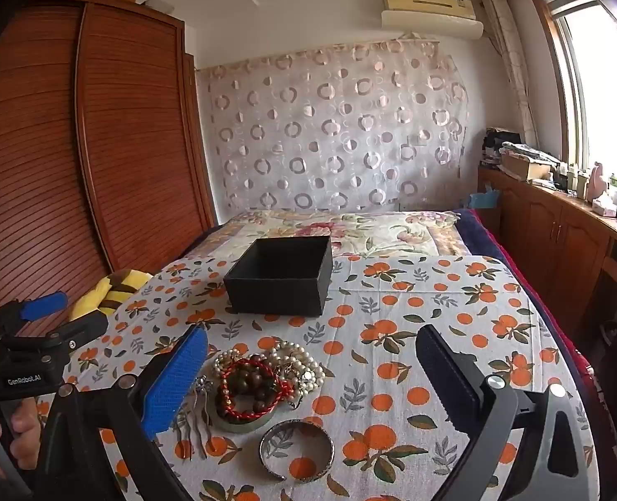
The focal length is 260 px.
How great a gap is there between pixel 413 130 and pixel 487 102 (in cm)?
79.7

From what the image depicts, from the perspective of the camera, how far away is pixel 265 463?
0.146 m

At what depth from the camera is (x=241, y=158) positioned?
86.94 inches

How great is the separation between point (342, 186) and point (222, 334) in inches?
79.47

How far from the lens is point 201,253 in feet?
3.493

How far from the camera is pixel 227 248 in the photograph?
1153mm

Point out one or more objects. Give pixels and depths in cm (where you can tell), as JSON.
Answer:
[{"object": "open black box", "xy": [280, 274]}, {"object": "wooden cabinet", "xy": [562, 234]}, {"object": "silver hair comb", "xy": [201, 385], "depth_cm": 23.1}, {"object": "silver cuff bangle", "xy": [297, 450]}, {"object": "yellow plush toy", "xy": [110, 292], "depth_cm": 54.7}]

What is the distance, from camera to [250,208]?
7.876ft

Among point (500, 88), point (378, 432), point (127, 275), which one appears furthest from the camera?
point (500, 88)

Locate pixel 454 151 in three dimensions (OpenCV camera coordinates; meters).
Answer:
(1.234, -0.846, 1.796)

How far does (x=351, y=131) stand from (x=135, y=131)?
5.355ft

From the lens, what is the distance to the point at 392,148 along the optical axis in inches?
76.35

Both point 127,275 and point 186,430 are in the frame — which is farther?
point 127,275

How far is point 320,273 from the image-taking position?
0.309 m

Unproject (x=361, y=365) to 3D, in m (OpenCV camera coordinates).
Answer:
(0.054, 0.117, 0.239)

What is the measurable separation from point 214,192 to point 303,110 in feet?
3.860

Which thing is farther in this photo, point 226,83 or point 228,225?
point 226,83

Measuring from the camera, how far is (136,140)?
876mm
